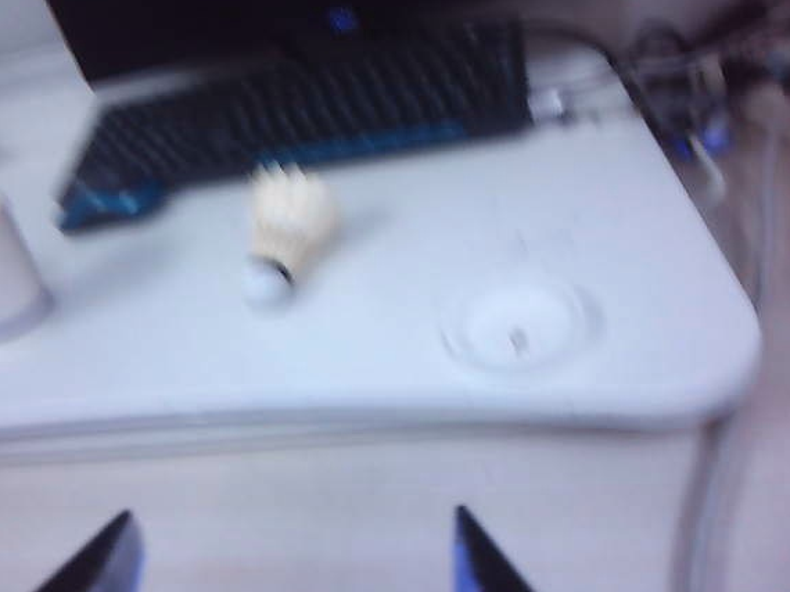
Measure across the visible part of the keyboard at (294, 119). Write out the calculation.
Physical span: about 42.5 cm
Endpoints: (76, 169), (523, 67)
Apparent span = sqrt((523 - 76)^2 + (169 - 67)^2) = 458 px
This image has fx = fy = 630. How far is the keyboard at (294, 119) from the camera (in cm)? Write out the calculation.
Distance from the camera = focal length * physical span / apparent span = 630 * 42.5 / 458 = 58.5 cm
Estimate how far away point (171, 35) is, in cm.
57.9
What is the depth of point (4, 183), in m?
0.727
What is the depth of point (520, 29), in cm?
54.8
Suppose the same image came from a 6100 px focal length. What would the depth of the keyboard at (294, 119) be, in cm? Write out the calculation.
Distance from the camera = focal length * physical span / apparent span = 6100 * 42.5 / 458 = 566.0 cm
